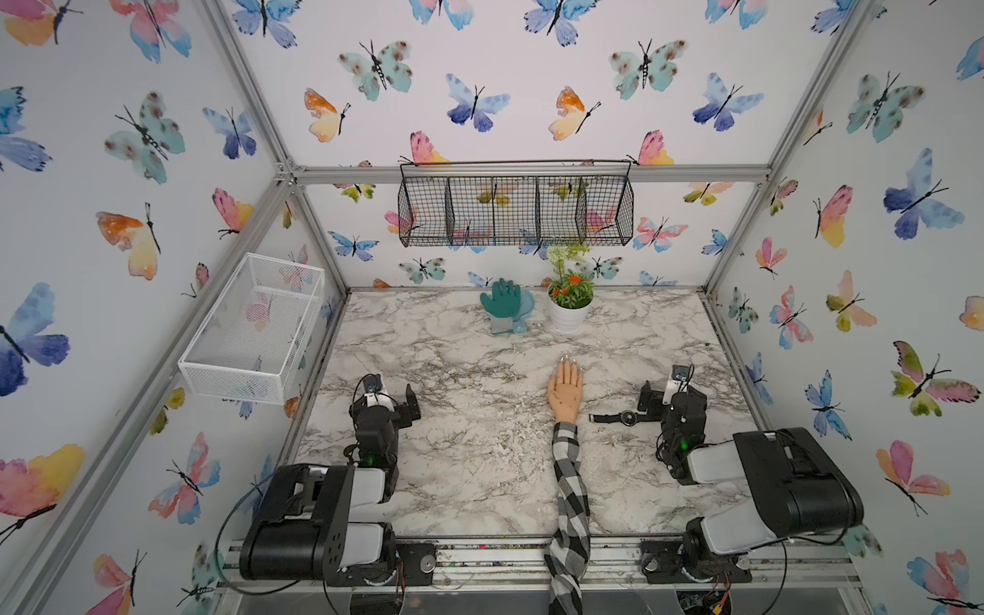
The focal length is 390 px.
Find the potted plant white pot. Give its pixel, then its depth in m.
(570, 297), 1.027 m
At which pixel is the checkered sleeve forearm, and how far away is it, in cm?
(567, 552), 70.6 cm
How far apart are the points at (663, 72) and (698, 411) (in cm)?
69.1
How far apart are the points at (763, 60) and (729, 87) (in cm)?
6.9
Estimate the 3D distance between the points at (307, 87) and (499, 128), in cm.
41.8
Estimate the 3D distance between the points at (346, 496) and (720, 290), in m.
1.201
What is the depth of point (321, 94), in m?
0.839
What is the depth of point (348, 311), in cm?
118.5
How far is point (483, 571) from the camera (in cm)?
75.0
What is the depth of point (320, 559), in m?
0.416
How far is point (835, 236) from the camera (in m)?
0.785
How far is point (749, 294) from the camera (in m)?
1.097
